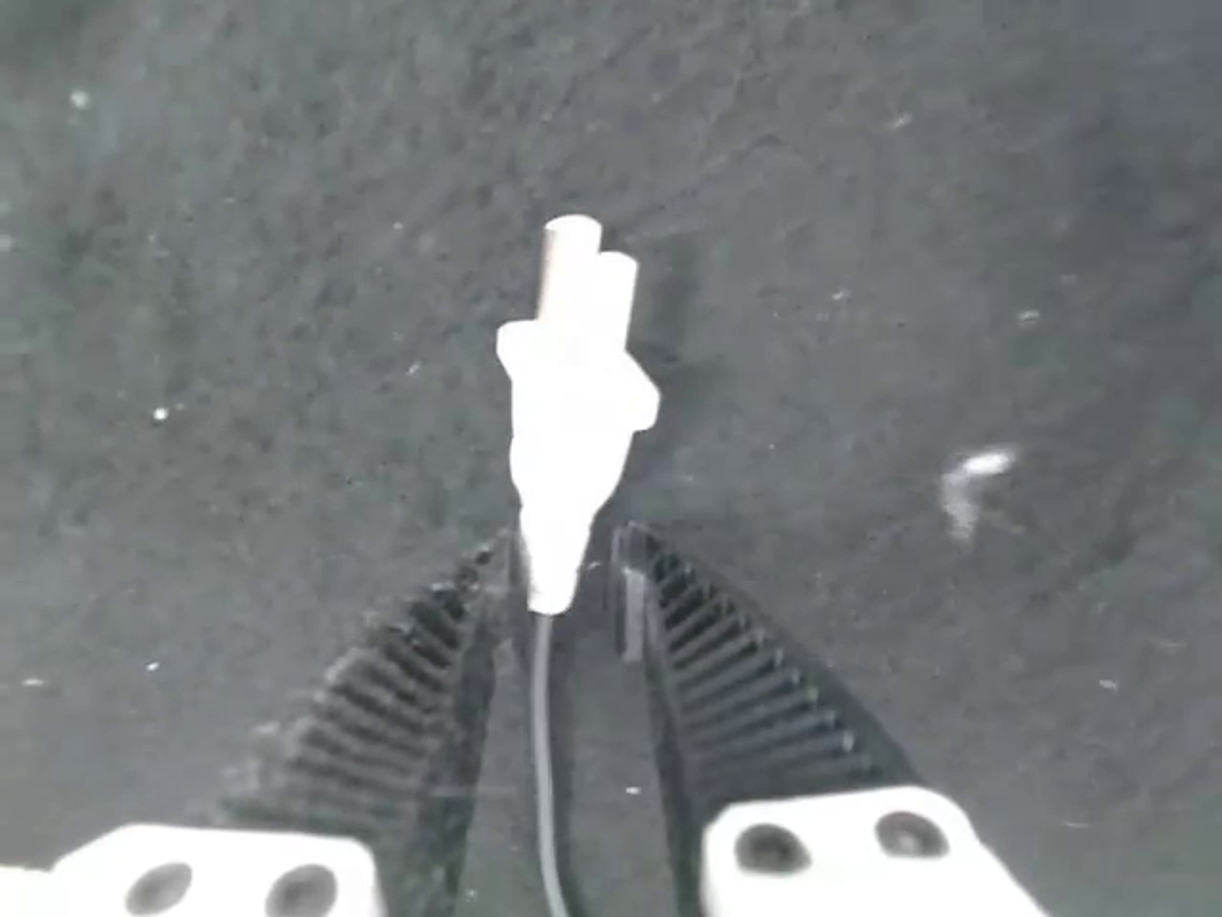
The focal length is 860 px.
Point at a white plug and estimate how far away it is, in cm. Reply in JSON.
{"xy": [583, 396], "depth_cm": 10.9}
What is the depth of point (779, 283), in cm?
11.5
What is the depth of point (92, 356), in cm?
11.5
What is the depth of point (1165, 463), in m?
0.129
